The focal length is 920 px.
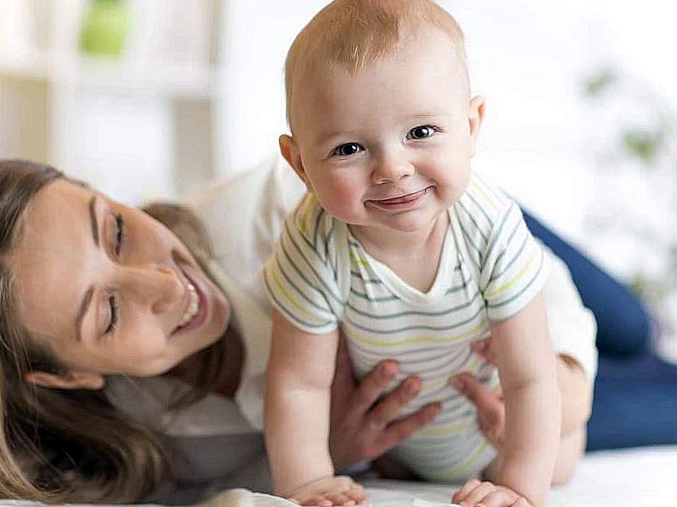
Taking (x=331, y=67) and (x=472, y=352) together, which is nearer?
(x=331, y=67)

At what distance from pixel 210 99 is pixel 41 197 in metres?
1.69

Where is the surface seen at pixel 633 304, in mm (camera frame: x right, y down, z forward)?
(416, 72, 1304)

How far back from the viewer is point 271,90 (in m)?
1.27

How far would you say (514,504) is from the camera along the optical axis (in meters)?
0.64

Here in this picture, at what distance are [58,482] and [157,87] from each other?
5.69ft

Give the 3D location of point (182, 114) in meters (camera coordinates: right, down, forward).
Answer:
(-0.43, -0.38, 2.49)

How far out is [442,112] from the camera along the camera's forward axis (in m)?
0.57

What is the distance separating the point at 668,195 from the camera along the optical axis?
2.21 metres

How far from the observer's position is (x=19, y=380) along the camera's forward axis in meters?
0.77

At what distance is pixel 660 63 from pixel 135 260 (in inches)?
72.9

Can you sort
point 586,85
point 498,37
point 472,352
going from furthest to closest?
point 586,85 > point 498,37 > point 472,352

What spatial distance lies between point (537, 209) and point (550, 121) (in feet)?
0.96

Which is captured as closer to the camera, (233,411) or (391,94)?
(391,94)

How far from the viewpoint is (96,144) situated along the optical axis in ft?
7.80

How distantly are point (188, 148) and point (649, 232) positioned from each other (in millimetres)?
1209

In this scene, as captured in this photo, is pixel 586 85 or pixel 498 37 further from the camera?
pixel 586 85

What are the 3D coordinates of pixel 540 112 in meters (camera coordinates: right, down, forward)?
(0.44, -0.31, 2.03)

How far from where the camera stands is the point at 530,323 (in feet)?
2.15

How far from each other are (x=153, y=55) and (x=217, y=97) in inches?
7.6

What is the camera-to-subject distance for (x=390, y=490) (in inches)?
29.8

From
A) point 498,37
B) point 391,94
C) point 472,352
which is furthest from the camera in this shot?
point 498,37

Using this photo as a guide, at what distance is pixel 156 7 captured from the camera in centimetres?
228
